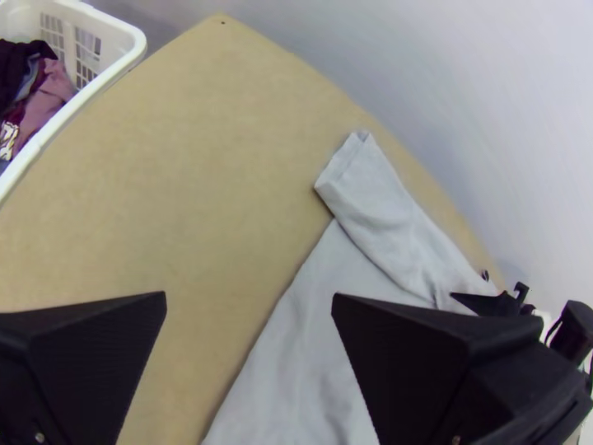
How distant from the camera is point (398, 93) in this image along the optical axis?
1.550ft

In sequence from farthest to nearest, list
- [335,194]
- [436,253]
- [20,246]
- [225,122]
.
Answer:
[436,253], [335,194], [225,122], [20,246]

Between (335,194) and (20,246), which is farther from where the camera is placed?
(335,194)

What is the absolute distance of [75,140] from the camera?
219 mm

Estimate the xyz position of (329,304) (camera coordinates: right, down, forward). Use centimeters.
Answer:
(4.0, 9.3, 31.5)

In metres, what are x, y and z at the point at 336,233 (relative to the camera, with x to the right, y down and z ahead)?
(0.049, 0.013, 0.347)

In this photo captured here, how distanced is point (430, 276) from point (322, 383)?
253 millimetres

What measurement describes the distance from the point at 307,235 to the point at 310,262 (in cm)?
3.2

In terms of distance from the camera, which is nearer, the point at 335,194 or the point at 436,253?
the point at 335,194

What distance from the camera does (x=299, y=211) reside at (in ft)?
1.08

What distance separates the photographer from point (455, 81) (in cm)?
40.0

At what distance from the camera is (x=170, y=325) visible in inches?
8.98

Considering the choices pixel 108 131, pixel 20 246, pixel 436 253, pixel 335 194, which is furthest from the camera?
pixel 436 253

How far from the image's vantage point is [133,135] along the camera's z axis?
254 mm

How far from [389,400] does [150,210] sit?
252mm

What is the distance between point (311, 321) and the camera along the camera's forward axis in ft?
0.98

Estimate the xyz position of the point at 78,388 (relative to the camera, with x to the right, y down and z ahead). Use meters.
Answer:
(-0.048, 0.039, 0.042)

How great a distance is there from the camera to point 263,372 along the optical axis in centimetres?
25.9

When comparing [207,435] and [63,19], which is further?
[63,19]

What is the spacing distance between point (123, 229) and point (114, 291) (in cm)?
5.9

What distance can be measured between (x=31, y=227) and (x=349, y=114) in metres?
0.45

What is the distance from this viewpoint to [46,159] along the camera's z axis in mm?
199

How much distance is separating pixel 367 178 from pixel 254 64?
230mm
